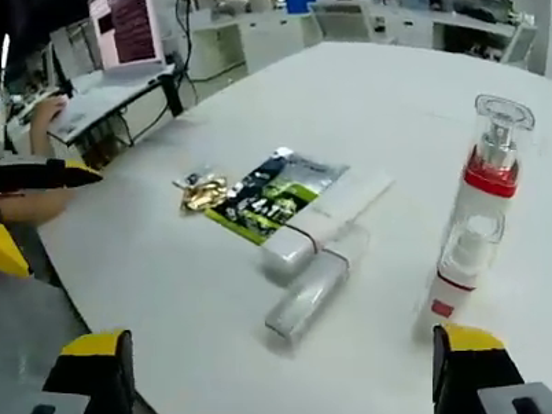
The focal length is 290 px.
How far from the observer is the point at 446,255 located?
5.73 inches

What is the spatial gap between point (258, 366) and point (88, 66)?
6101 millimetres

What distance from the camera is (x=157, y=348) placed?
0.23m

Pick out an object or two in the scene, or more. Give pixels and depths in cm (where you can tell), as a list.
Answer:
- green-and-black sachet (273, 195): 35.9 cm
- gold packet (201, 191): 39.3 cm
- white tube (322, 223): 27.8 cm
- clear tube (312, 293)

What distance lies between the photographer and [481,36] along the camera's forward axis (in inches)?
79.81

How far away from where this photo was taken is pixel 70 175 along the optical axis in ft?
0.85

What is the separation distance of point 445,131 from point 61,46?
21.585 feet

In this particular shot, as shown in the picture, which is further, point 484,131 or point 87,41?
point 87,41

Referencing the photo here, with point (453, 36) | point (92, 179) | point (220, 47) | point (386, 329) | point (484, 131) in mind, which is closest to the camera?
point (484, 131)

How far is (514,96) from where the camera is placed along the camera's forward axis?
49.1 cm

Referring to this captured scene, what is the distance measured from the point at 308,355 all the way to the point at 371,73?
69.2 cm

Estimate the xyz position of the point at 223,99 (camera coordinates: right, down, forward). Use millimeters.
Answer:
(-133, -267, 685)

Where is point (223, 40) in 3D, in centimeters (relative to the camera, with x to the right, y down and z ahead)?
(-72.5, -224.5, 343.5)

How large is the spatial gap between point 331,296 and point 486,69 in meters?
0.88

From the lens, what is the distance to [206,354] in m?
0.22

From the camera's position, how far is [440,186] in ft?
1.05

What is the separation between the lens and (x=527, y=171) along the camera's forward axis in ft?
1.00

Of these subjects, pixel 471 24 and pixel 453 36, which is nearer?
pixel 471 24
